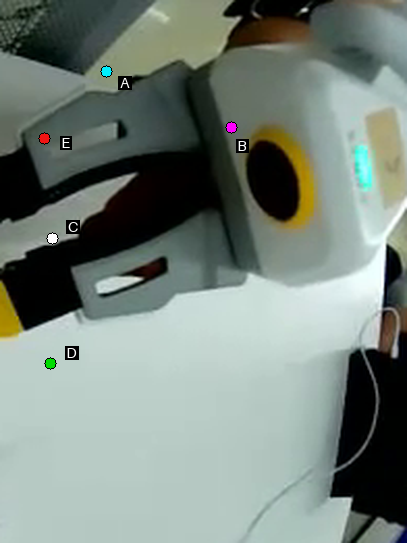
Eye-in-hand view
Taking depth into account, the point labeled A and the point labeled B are 116.7 cm apart.
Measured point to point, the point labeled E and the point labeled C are 11.2 cm apart.
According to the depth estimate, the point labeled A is 113.2 cm from the camera.
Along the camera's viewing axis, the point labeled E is 13.4 cm out.
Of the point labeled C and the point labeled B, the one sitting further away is the point labeled C.
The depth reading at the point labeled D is 23.9 cm.
